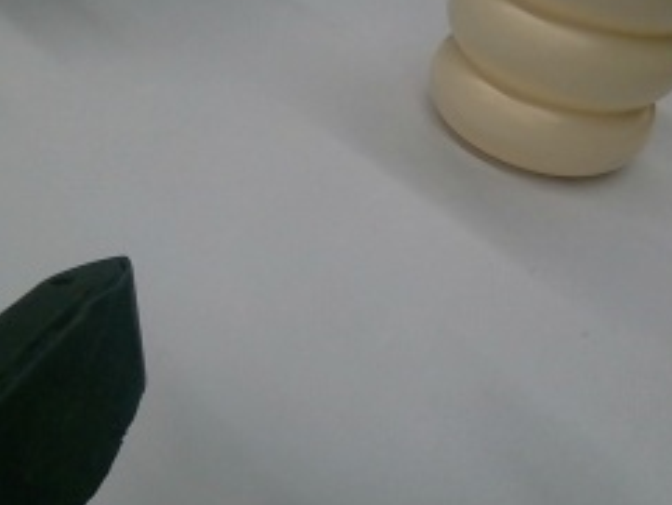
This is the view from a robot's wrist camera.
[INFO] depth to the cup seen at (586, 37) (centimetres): 21
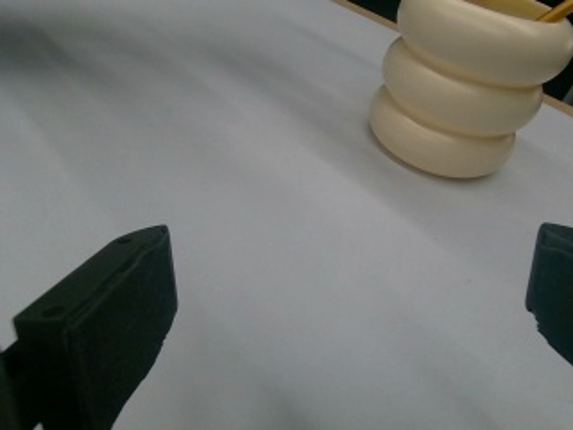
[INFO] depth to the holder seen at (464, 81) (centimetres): 21
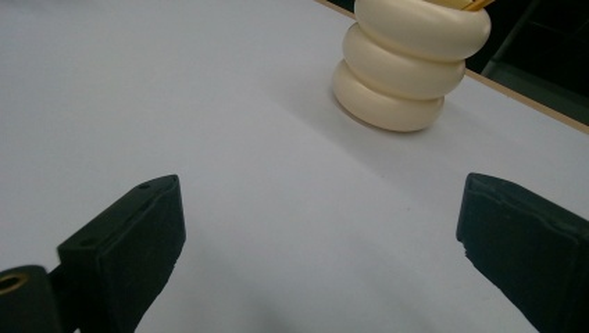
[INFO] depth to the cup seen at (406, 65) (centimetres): 21
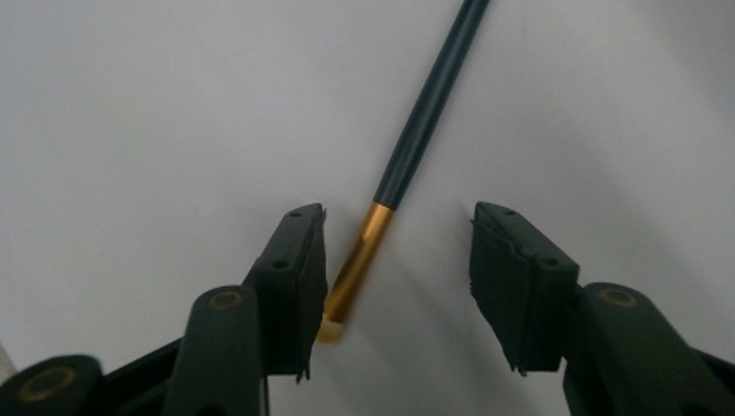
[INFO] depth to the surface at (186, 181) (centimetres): 11
